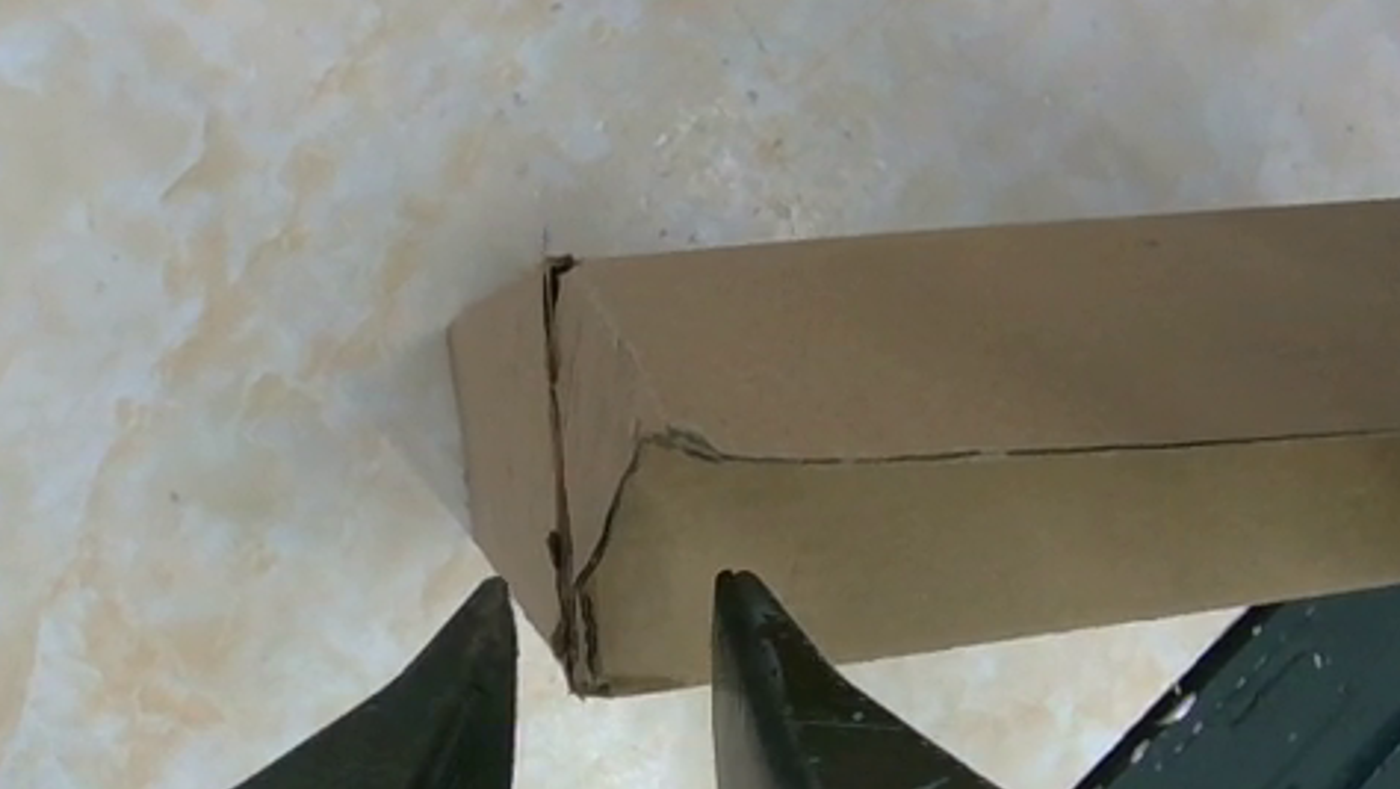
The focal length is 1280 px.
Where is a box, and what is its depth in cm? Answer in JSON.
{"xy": [1029, 427], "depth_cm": 15.3}
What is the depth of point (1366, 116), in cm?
40.6
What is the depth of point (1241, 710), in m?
0.400
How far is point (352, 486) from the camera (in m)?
0.348
